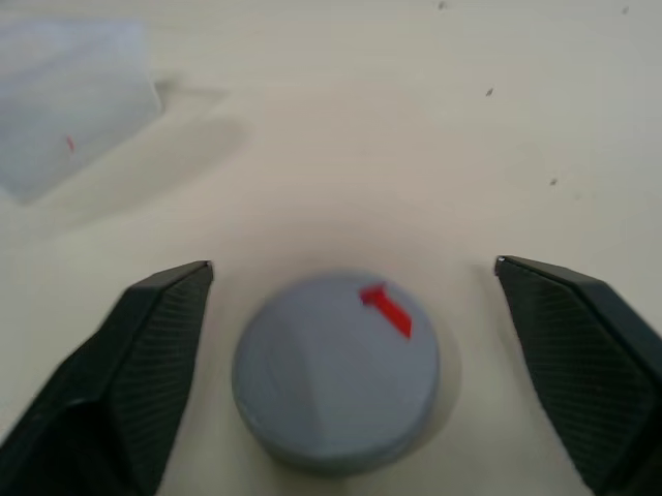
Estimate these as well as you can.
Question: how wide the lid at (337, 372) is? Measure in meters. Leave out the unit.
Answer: 0.041

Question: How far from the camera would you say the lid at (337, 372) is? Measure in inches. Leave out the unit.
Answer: 3.1

